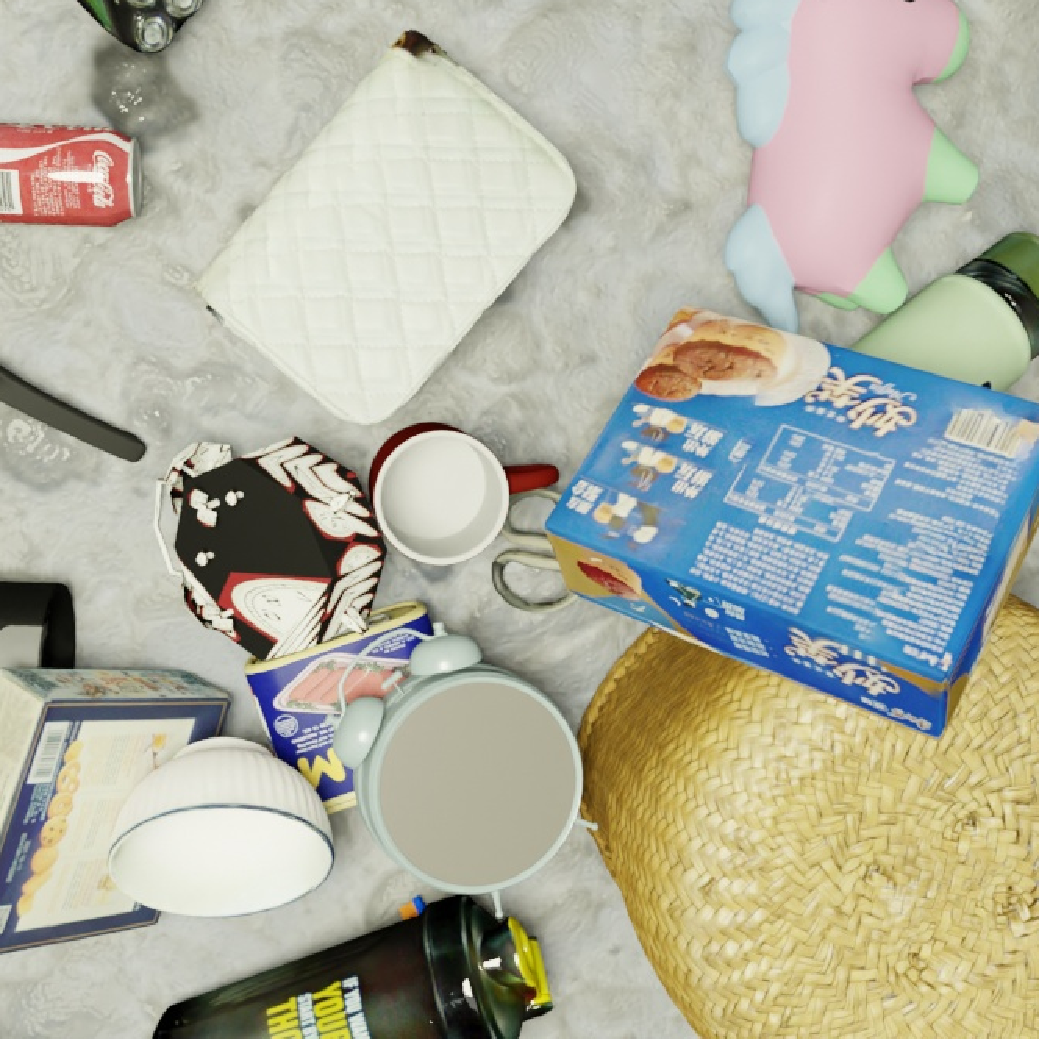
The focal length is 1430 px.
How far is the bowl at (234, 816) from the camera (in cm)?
77.1
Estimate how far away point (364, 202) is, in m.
0.760
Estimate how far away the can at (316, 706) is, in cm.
82.6
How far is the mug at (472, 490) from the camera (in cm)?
80.6
